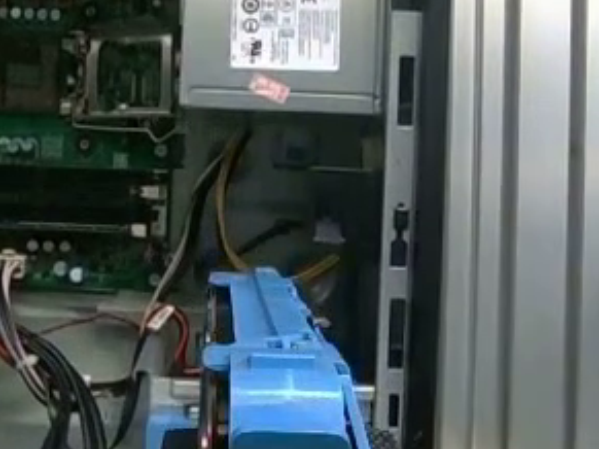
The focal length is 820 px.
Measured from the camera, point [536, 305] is 19.8 in away.
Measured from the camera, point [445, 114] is 12.2 in away.
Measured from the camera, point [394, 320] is 12.5 in away.
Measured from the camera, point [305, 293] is 18.3 in away.
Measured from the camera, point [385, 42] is 12.5 in away.
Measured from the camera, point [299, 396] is 5.2 in away.
